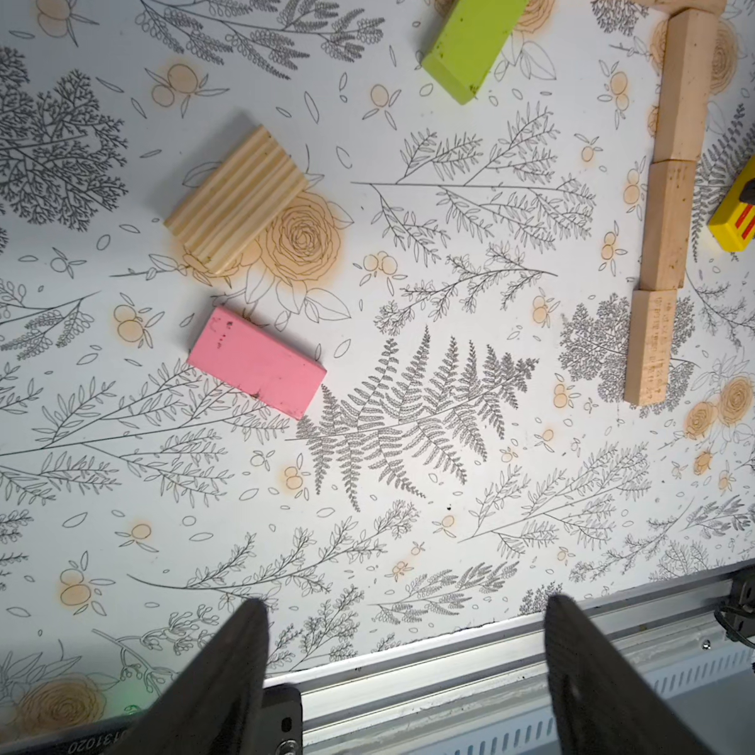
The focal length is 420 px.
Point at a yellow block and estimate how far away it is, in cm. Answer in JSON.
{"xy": [736, 221], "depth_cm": 29.1}
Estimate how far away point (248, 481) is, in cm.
23.2
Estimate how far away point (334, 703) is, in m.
0.284
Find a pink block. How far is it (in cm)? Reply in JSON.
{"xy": [237, 352], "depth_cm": 20.2}
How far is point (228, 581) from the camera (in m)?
0.241
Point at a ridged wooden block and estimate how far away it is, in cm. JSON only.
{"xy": [258, 182], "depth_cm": 18.9}
